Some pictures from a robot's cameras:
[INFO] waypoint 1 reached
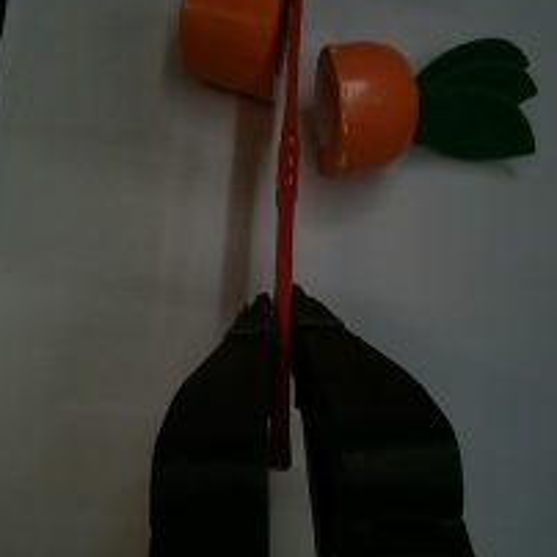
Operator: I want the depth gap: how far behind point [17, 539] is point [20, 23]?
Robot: Roughly 3.2 cm farther from the camera.
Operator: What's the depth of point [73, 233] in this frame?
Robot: Approximately 18.5 cm.
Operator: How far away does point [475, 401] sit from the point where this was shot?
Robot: It's roughly 19.0 cm from the lens.
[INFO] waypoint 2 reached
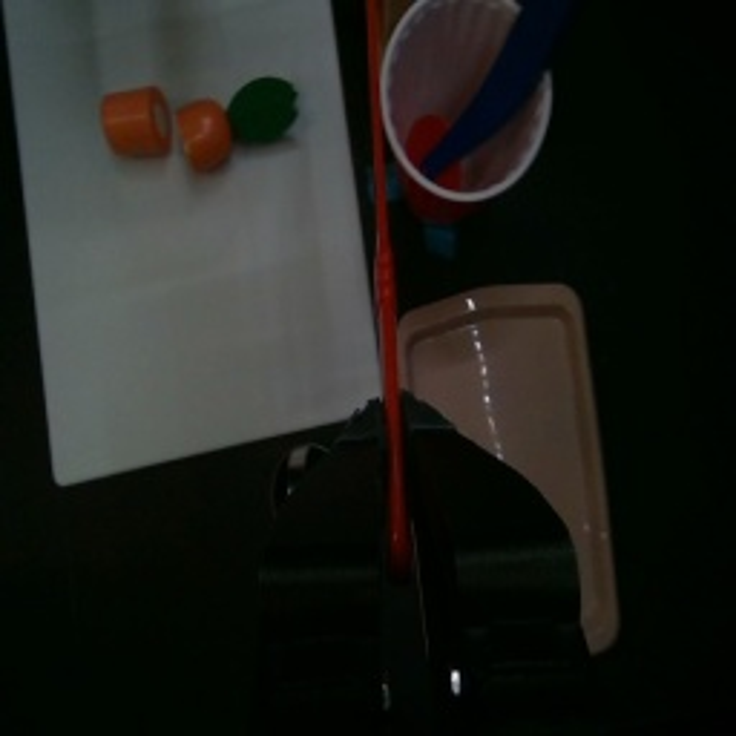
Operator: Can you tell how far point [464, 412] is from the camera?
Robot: Roughly 37.1 cm from the viewpoint.
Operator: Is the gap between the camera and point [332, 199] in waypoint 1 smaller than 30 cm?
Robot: yes
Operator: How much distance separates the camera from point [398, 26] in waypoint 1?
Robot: Roughly 20.9 cm.
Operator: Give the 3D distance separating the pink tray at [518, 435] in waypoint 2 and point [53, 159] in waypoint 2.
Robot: About 43.5 cm, straight-line.
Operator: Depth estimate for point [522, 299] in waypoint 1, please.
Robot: It's 19.8 cm away.
